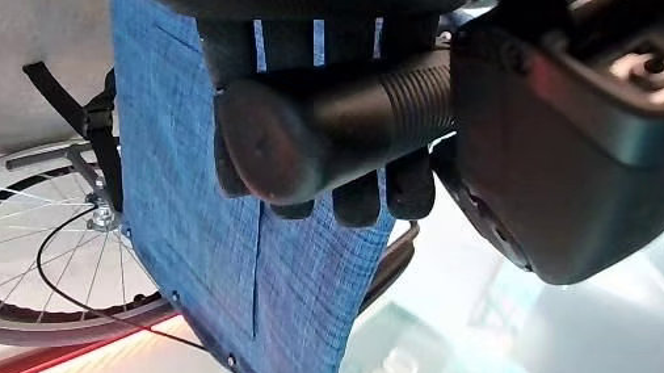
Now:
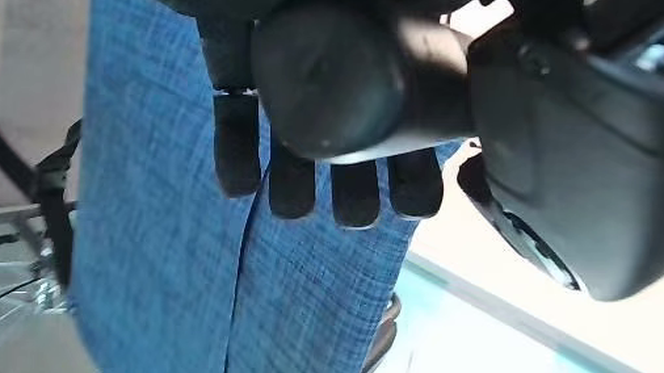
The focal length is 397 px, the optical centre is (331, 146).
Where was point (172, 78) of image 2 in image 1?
[190, 33]
